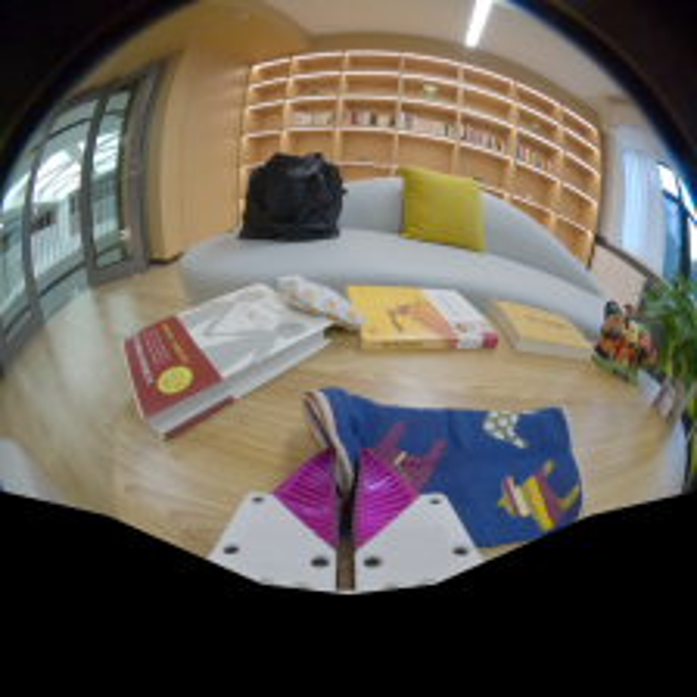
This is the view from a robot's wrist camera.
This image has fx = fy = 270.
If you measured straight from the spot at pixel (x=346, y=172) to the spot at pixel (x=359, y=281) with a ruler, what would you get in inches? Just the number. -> 87.0
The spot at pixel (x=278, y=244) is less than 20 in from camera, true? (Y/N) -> N
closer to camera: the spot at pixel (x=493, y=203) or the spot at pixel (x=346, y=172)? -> spot at pixel (x=493, y=203)
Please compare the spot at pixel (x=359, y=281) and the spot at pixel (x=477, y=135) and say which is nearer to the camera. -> spot at pixel (x=359, y=281)
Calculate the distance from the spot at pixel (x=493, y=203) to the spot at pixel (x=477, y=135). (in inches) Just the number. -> 62.5
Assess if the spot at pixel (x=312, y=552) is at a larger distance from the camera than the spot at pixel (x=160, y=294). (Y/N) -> N
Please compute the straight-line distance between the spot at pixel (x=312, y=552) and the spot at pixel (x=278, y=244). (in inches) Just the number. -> 36.3
